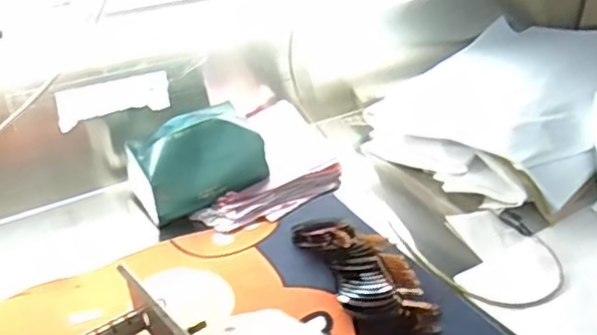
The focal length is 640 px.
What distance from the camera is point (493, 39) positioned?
0.998 m

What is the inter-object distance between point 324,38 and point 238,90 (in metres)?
0.168

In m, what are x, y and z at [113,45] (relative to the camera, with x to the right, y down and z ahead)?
(-0.200, -0.132, 0.683)

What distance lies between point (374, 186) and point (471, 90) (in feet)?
0.602

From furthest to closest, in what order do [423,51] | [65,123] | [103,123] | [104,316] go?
[423,51] > [103,123] > [65,123] > [104,316]

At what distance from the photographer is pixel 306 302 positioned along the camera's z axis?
23.96 inches

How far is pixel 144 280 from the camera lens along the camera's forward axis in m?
0.623

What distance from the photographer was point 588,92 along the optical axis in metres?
0.793

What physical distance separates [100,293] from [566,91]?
60.6 centimetres

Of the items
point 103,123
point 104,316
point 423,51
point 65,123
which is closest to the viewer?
point 104,316

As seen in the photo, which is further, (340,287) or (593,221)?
(593,221)

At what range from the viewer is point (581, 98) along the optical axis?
794mm

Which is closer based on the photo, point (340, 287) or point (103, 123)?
point (340, 287)

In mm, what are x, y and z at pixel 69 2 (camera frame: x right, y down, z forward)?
(-220, -159, 608)

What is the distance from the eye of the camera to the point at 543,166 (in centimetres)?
72.2

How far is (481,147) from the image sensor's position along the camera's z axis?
75.2 centimetres

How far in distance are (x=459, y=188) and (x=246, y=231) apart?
26.8 cm

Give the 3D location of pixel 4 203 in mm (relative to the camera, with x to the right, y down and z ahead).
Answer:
(-336, 41, 718)

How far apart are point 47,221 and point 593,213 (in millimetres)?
630

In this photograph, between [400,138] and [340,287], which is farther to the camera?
[400,138]

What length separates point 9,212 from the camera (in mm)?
724

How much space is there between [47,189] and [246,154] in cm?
24.9

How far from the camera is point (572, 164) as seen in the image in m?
0.750
